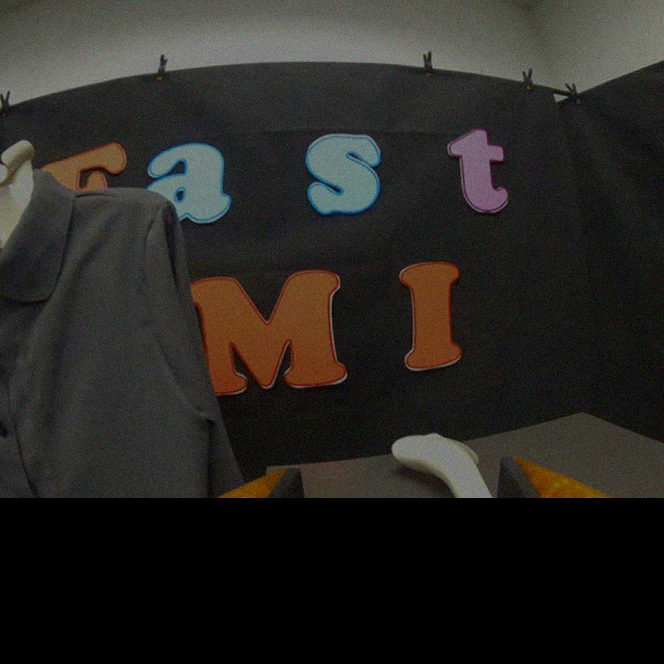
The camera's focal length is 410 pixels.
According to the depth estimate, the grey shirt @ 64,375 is 32.6cm from the camera.
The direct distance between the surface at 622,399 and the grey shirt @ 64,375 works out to 143.0cm.
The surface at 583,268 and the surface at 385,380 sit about 79.2cm from each other.
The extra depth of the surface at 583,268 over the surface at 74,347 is 83.5cm.
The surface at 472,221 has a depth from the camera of 116.3cm.
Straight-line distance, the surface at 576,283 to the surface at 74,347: 135.4cm.
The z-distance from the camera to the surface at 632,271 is 98.9cm.
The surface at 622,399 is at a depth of 97.2cm.
